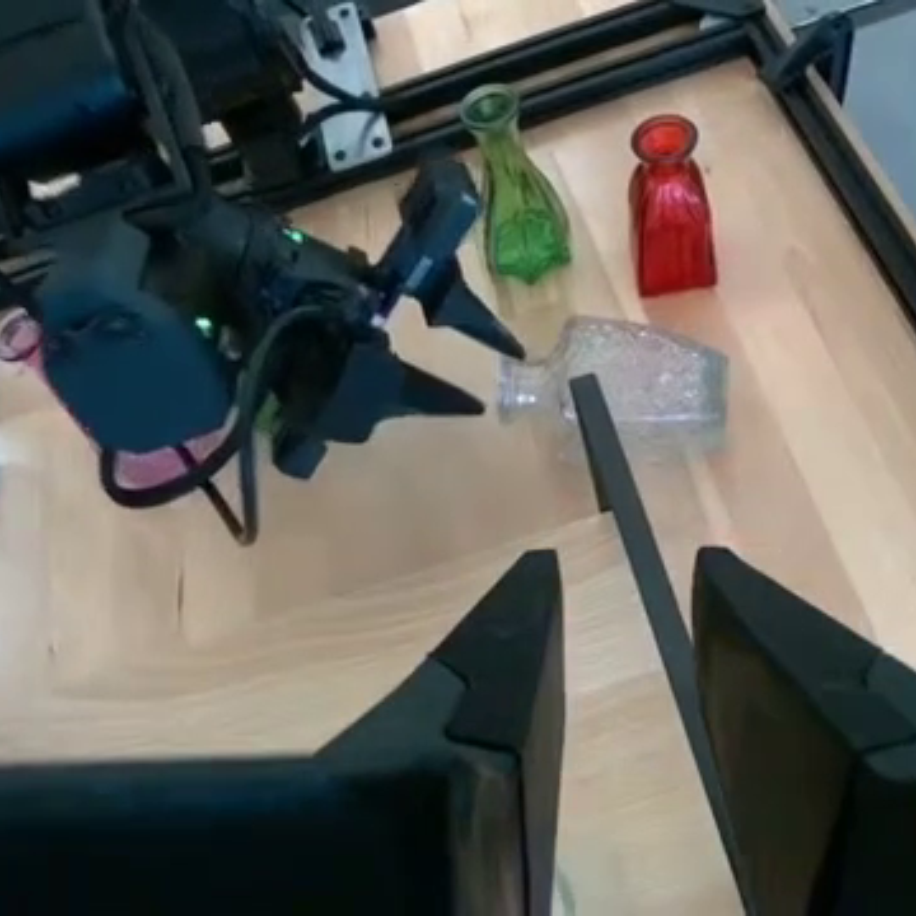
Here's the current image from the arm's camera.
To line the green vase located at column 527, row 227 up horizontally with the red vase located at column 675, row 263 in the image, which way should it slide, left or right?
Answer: Right.
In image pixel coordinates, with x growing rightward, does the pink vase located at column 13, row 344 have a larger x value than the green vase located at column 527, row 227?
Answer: No.
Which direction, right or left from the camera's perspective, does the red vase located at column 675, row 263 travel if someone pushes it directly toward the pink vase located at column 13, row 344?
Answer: Left.
